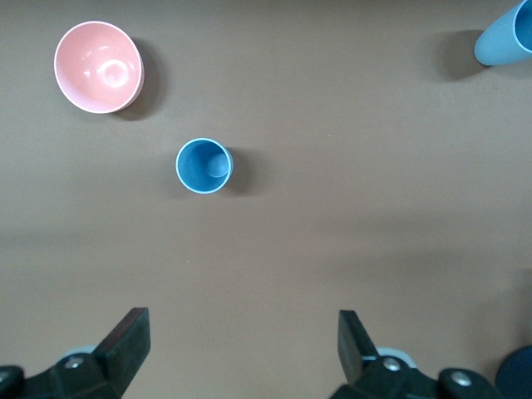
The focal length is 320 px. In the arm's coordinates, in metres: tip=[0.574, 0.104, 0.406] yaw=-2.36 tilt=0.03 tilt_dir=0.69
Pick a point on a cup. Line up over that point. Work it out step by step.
Cup: pixel (204, 162)
Going straight down, the gripper lands at: (267, 208)
Gap right in the image ≈ -0.108 m
Gap up in the image ≈ 0.082 m
Image right, in the arm's axes = (cos(yaw), sin(yaw)) = (cos(-2.36), sin(-2.36)) = (-0.710, -0.704)
Image up, in the arm's axes = (-sin(yaw), cos(yaw)) = (0.704, -0.710)
Move = gap right · image right + gap up · image up = -0.108 · (-0.710, -0.704) + 0.082 · (0.704, -0.710) = (0.134, 0.018) m
Target = tip + move = (0.574, 0.104) + (0.134, 0.018) = (0.708, 0.122) m
Distance to move = √(0.134² + 0.018²) = 0.135 m
Lined up already (within 0.02 m)? 0.135 ≥ 0.02, so no
